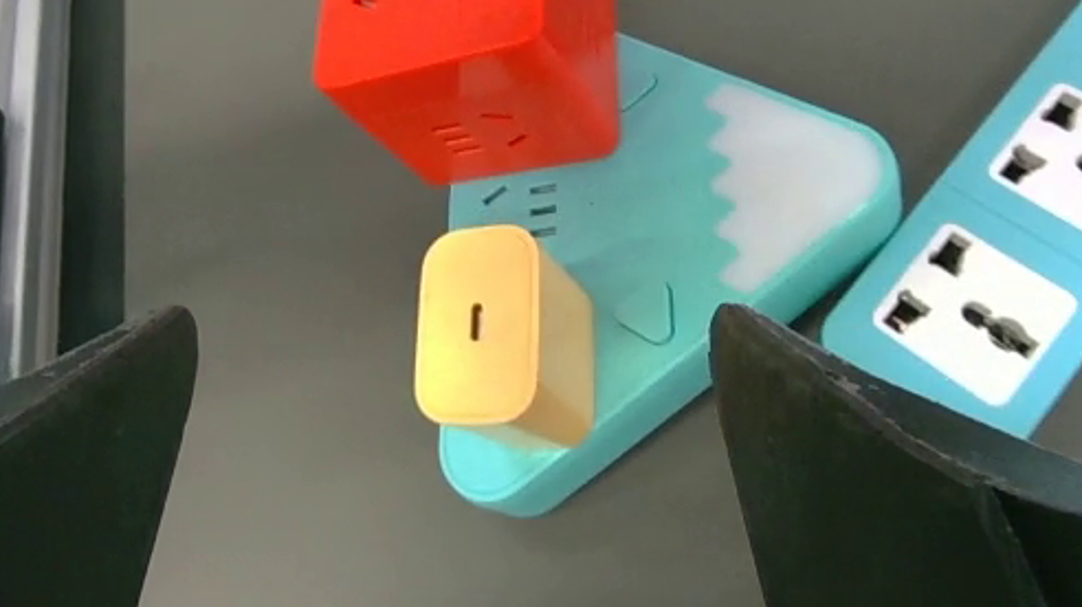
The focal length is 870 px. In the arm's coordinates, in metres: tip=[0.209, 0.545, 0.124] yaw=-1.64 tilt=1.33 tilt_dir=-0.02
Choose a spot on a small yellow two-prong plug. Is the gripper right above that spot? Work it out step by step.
Small yellow two-prong plug: at (504, 350)
Where the gripper would land: (479, 370)
Gap right in the image ≈ 0.006 m
Gap up in the image ≈ 0.003 m
Image right, in the arm's axes = (cos(yaw), sin(yaw)) = (cos(-1.64), sin(-1.64)) = (-0.069, -0.998)
Image up, in the arm's axes = (-sin(yaw), cos(yaw)) = (0.998, -0.069)
Move = gap right × image right + gap up × image up = 0.006 × (-0.069, -0.998) + 0.003 × (0.998, -0.069) = (0.003, -0.006) m
Target = tip + move = (0.209, 0.545) + (0.003, -0.006) = (0.212, 0.539) m
Distance to move = √(0.003² + (-0.006)²) = 0.007 m
Lined up (within 0.02 m)? 0.007 < 0.02, so yes
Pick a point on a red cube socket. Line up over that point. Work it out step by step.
Red cube socket: at (465, 31)
Where the gripper would land: (479, 370)
Gap right in the image ≈ 0.000 m
Gap up in the image ≈ 0.070 m
Image right, in the arm's axes = (cos(yaw), sin(yaw)) = (cos(-1.64), sin(-1.64)) = (-0.069, -0.998)
Image up, in the arm's axes = (-sin(yaw), cos(yaw)) = (0.998, -0.069)
Move = gap right × image right + gap up × image up = 0.000 × (-0.069, -0.998) + 0.070 × (0.998, -0.069) = (0.070, -0.005) m
Target = tip + move = (0.209, 0.545) + (0.070, -0.005) = (0.279, 0.540) m
Distance to move = √(0.070² + (-0.005)²) = 0.070 m
Lined up already (within 0.02 m)? 0.070 ≥ 0.02, so no
